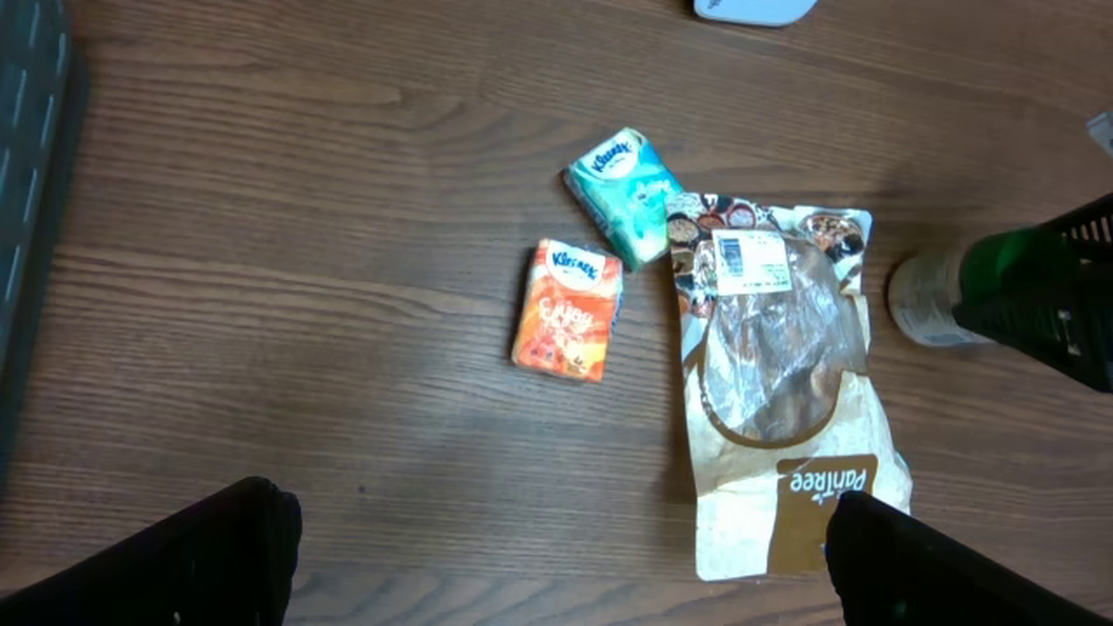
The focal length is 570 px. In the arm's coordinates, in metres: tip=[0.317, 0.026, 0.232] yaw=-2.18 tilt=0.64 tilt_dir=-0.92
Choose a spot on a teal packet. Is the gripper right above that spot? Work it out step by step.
Teal packet: pixel (623, 185)
Where the gripper would land: (464, 433)
Offset right in the picture: about 0.086 m
Offset up in the picture: about 0.147 m
Picture right, in the arm's axes = (cos(yaw), sin(yaw)) = (cos(-2.18), sin(-2.18)) = (-0.572, -0.820)
Picture up, in the arm's axes = (-sin(yaw), cos(yaw)) = (0.820, -0.572)
Move = offset right * picture right + offset up * picture up = 0.086 * (-0.572, -0.820) + 0.147 * (0.820, -0.572) = (0.071, -0.155) m
Target = tip + move = (0.317, 0.026) + (0.071, -0.155) = (0.388, -0.129) m
Length of the move = sqrt(0.071^2 + (-0.155)^2) = 0.170 m
Lined up (within 0.02 m)? 0.170 >= 0.02, so no
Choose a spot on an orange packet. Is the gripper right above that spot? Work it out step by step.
Orange packet: pixel (574, 293)
Where the gripper would land: (464, 433)
Offset right in the picture: about 0.057 m
Offset up in the picture: about 0.080 m
Picture right, in the arm's axes = (cos(yaw), sin(yaw)) = (cos(-2.18), sin(-2.18)) = (-0.572, -0.820)
Picture up, in the arm's axes = (-sin(yaw), cos(yaw)) = (0.820, -0.572)
Move = offset right * picture right + offset up * picture up = 0.057 * (-0.572, -0.820) + 0.080 * (0.820, -0.572) = (0.033, -0.092) m
Target = tip + move = (0.317, 0.026) + (0.033, -0.092) = (0.350, -0.066) m
Length of the move = sqrt(0.033^2 + (-0.092)^2) = 0.098 m
Lined up (within 0.02 m)? 0.098 >= 0.02, so no
